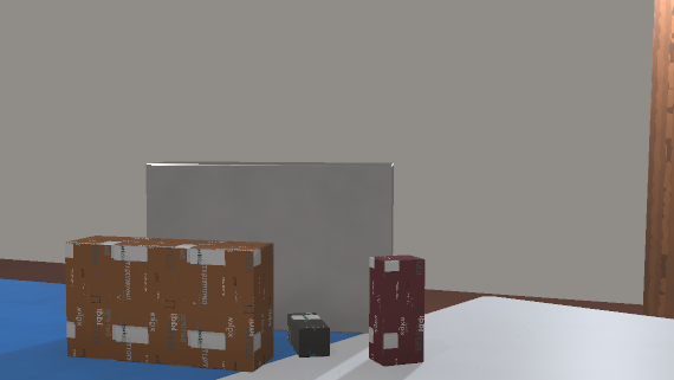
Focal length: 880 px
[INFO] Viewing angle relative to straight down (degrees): 86
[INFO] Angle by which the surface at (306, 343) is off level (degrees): 90
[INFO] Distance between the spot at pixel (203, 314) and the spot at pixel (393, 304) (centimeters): 14.0
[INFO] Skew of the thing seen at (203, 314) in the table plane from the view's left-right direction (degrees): 15
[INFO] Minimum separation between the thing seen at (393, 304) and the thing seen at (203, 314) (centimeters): 7.3
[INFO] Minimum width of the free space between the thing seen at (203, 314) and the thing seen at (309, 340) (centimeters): 1.9
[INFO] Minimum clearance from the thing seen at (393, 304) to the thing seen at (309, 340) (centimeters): 3.0
